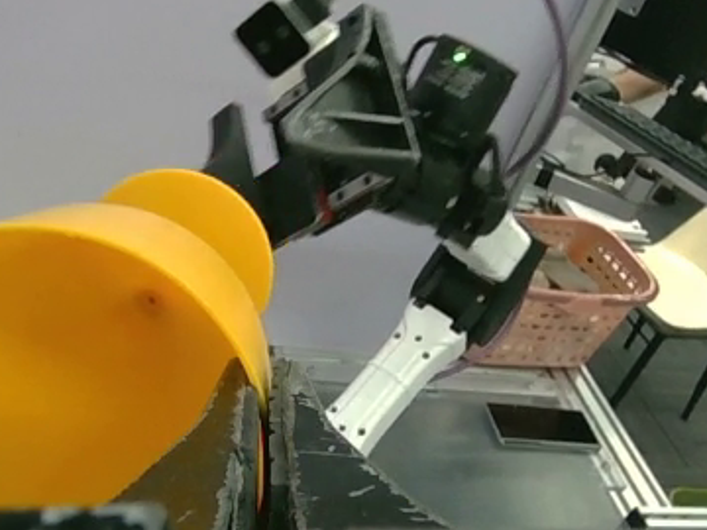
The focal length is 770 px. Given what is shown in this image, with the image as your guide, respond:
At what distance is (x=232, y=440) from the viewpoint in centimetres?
10.0

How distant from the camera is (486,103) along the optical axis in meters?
0.497

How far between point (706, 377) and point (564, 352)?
1553mm

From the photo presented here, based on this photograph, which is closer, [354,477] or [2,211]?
[354,477]

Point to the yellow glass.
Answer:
(40, 340)

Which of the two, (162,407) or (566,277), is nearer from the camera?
(162,407)

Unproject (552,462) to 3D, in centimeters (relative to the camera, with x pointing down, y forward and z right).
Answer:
(26.4, 105.2, 26.2)

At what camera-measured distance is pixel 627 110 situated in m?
1.026

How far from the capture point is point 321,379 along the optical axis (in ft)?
3.445

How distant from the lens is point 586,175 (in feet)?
3.460

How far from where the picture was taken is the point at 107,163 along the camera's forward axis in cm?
83.5

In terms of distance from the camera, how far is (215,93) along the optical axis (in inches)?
32.07

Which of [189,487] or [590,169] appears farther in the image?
[590,169]

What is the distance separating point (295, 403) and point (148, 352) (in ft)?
0.254

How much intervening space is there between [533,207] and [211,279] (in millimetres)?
1105

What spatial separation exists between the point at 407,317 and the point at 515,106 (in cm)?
29.9

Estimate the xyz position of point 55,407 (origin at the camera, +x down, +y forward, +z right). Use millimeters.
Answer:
(33, 170, -69)

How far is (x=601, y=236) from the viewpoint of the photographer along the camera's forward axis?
1.249m
